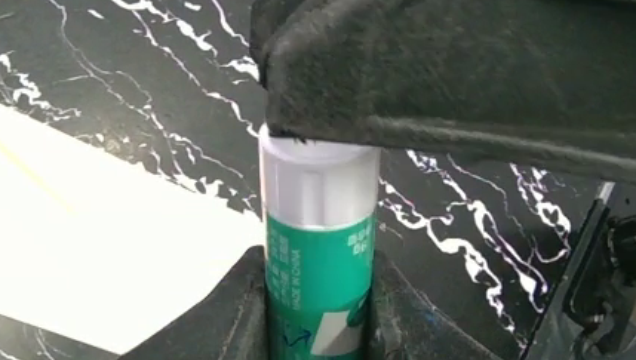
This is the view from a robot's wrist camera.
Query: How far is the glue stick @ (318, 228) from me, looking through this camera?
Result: 3.9 in.
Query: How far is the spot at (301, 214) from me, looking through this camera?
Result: 3.9 in.
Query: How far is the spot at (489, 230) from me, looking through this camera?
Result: 21.4 in.
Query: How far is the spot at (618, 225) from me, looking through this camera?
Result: 23.4 in.
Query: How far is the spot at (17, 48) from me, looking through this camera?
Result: 15.5 in.
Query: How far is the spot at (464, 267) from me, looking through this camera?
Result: 20.4 in.
